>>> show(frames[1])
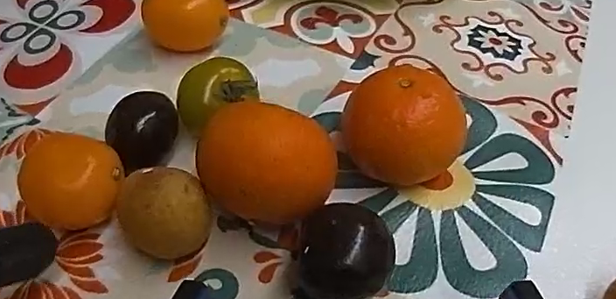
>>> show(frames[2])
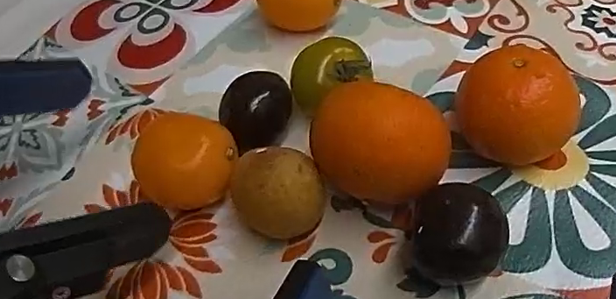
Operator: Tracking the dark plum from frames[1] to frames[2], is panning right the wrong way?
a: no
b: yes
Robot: a
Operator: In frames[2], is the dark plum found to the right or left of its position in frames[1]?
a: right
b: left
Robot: a
